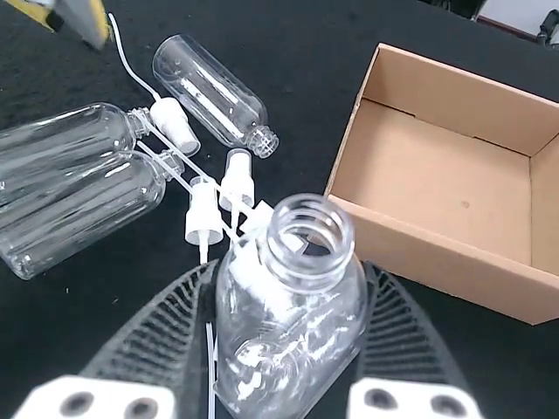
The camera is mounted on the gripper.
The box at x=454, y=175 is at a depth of 28.8 cm.
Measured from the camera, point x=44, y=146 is 23.9 cm away.
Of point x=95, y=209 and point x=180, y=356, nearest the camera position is point x=180, y=356.
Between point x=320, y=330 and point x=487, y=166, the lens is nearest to point x=320, y=330.
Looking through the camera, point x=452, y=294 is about 24.5 cm away.
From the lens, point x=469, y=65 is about 34.3 cm away.
